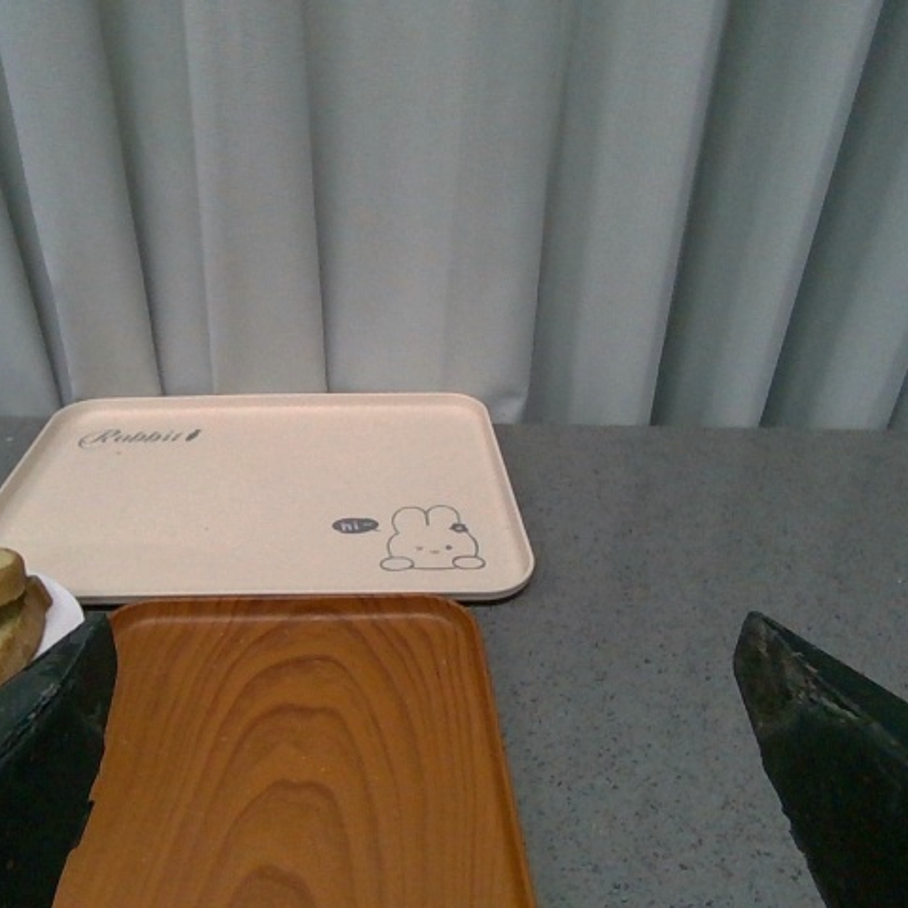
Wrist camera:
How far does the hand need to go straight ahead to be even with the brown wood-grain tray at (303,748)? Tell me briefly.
Approximately 172 millimetres.
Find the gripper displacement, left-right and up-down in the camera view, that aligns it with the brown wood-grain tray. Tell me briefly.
You'd go 31 millimetres to the left and 235 millimetres down.
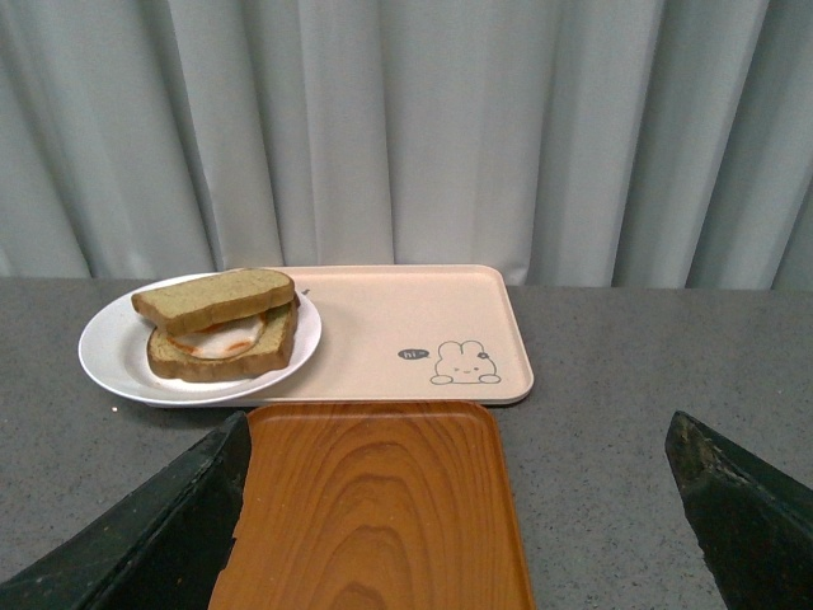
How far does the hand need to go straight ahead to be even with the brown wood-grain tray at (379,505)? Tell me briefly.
Approximately 171 millimetres.
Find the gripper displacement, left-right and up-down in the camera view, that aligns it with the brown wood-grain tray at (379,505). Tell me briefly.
You'd go 29 millimetres to the left and 236 millimetres down.
